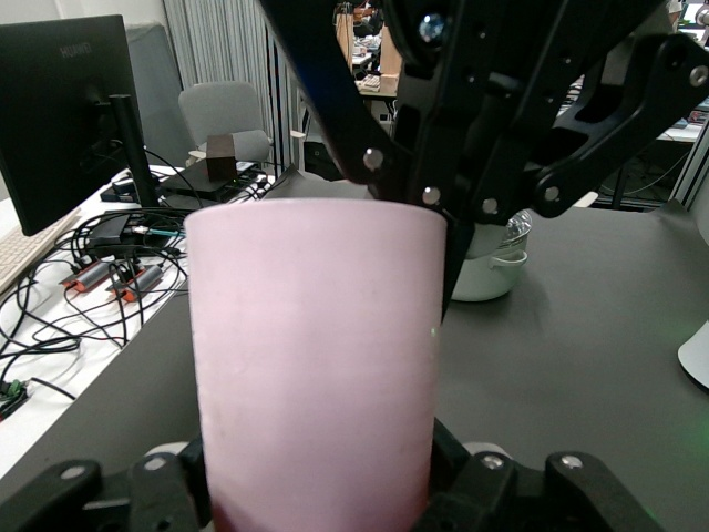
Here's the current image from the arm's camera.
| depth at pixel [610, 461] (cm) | 56.9 |
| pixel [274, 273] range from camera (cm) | 11.7 |
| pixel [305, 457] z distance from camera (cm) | 12.1 |
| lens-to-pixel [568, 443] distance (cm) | 59.0 |
